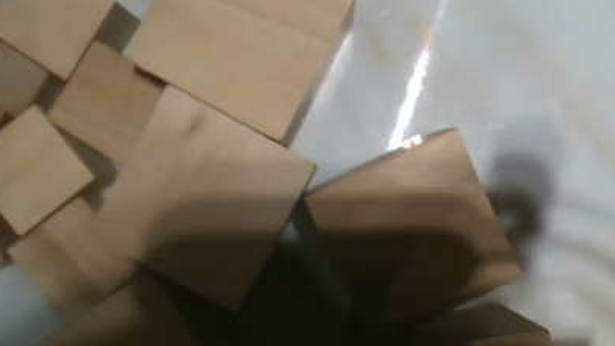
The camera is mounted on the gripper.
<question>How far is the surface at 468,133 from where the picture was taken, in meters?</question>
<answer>0.253</answer>
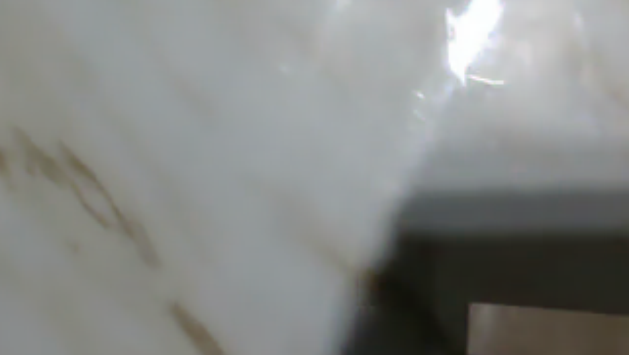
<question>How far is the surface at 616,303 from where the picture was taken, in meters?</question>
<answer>0.321</answer>
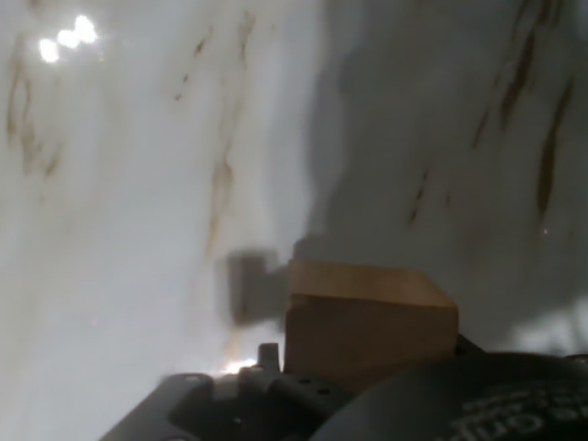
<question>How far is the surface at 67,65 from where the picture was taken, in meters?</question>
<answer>0.277</answer>
